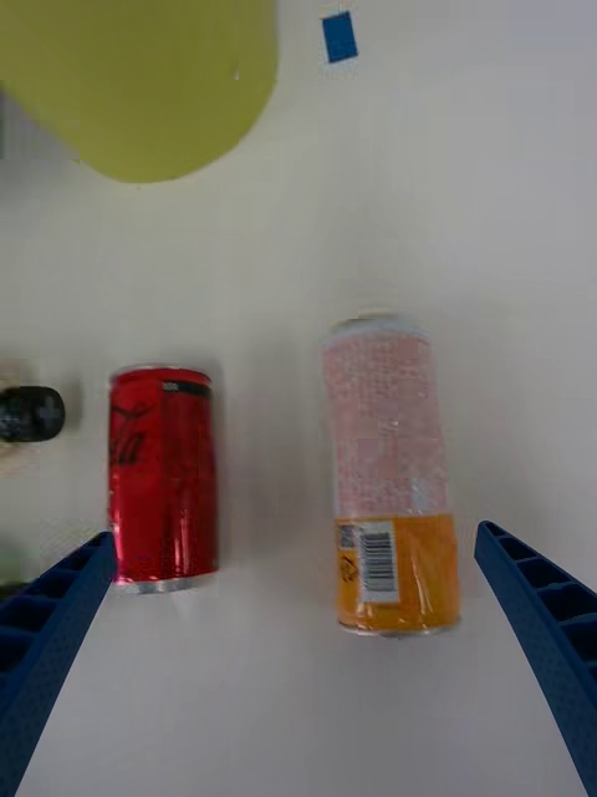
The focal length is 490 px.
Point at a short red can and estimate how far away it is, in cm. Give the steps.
Location: (166, 492)
Edge pixels: (163, 367), (163, 585)
Span in the image = 585 − 367 = 218 px
Actual span ≈ 9.8 cm
Distance from the camera = focal length × actual span ÷ span in the image = 490 × 9.8 ÷ 218 = 22.0 cm
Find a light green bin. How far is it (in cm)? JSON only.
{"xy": [138, 87], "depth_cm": 25.0}
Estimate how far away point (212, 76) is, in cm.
26.6
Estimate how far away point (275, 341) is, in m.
0.279
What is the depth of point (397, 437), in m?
0.202
